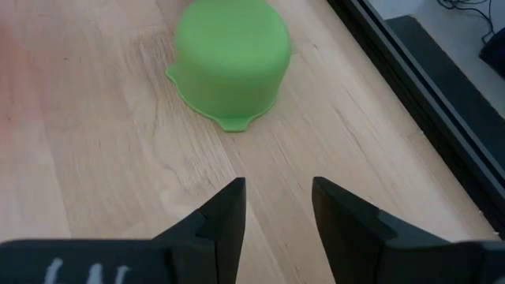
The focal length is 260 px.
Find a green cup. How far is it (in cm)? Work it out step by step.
Location: (226, 72)
Edge pixels: (175, 43), (282, 78)
Span in pixels = sqrt((282 - 175)^2 + (78 - 43)^2) = 113 px
Physical span: about 6.5 cm
Distance = focal length * physical span / span in pixels = 260 * 6.5 / 113 = 15.0 cm
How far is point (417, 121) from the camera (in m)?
0.202
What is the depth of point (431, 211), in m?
0.173
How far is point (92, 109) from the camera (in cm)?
15.6
